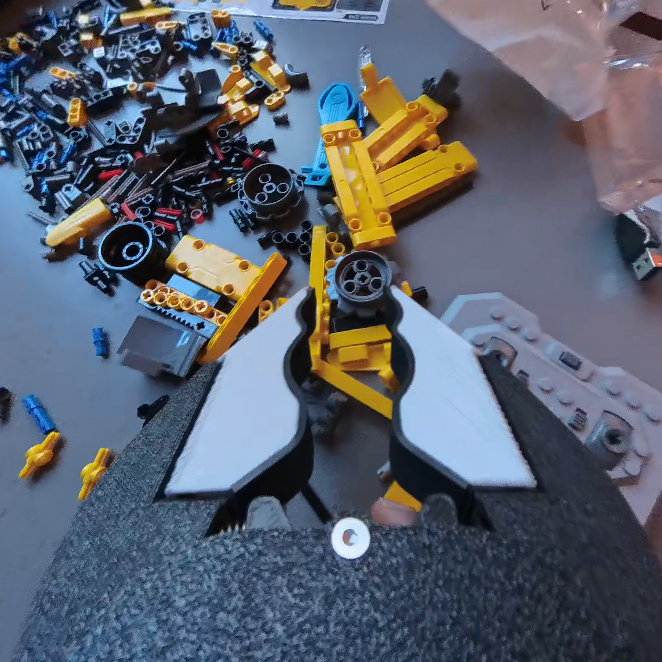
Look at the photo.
<question>Now determine: the spot at pixel (x=182, y=394) or the spot at pixel (x=137, y=429), which is farther from the camera?</question>
<answer>The spot at pixel (x=137, y=429)</answer>
<question>depth check: the spot at pixel (x=411, y=206) beyond the spot at pixel (x=165, y=465)? Reply YES or NO.</question>
<answer>YES</answer>
<question>Camera distance of the spot at pixel (x=302, y=207) (inches)? Roughly is fine. Don't use digits.</question>
<answer>Eight inches</answer>
<question>Relative to the camera, is the spot at pixel (x=425, y=485) farther off than the spot at pixel (x=658, y=516)? Reply YES or NO.</question>
<answer>NO</answer>
